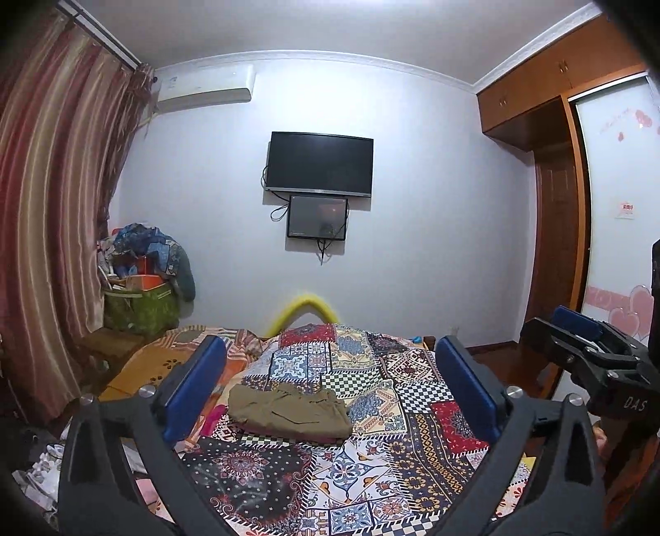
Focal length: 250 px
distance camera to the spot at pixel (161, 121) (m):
1.53
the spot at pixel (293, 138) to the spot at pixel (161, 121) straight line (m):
1.22
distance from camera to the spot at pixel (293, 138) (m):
1.60
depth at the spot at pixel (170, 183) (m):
1.61
